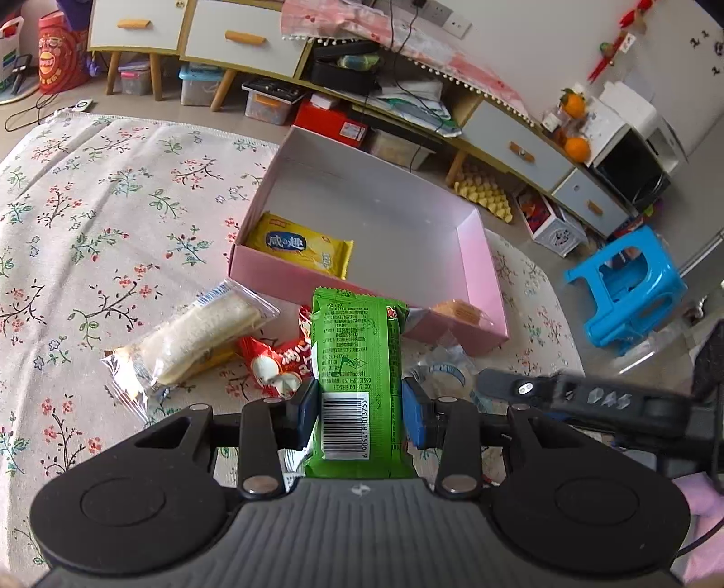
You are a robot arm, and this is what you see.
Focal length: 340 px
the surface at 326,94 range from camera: 34.6 inches
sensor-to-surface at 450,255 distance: 15.5 inches
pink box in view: yes
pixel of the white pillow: no white pillow in this image
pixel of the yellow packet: 301,244
